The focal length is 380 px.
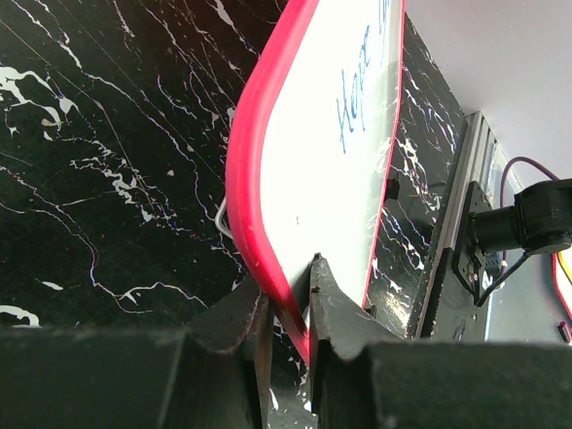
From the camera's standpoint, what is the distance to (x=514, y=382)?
31 millimetres

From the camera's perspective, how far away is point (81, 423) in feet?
0.096

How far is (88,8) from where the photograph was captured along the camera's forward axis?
25.6 centimetres

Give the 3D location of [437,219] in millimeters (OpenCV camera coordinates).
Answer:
(210, 7, 520)

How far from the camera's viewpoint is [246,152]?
0.248 feet

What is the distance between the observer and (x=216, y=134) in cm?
30.2

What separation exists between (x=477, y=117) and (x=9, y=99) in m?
0.749

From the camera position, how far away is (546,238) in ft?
1.538

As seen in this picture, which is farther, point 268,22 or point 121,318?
point 268,22

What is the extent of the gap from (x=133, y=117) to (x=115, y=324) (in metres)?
0.136

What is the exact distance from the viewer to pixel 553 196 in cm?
45.1

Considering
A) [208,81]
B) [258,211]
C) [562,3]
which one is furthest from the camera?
[562,3]

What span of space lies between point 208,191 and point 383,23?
163mm

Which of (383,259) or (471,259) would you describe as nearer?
(383,259)

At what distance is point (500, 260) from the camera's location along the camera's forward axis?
611mm

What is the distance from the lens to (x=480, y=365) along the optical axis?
32 mm

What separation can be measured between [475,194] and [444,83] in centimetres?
21.1

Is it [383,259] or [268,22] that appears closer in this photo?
[268,22]

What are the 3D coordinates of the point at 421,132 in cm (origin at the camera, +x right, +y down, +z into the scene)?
(20.0, -12.0, 55.4)

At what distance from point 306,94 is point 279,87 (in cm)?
3.2

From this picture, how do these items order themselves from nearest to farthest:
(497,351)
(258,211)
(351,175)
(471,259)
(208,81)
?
(497,351) < (258,211) < (351,175) < (208,81) < (471,259)

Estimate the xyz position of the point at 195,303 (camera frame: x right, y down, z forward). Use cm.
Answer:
(-6.1, 6.0, 25.4)

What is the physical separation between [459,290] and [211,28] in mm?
435
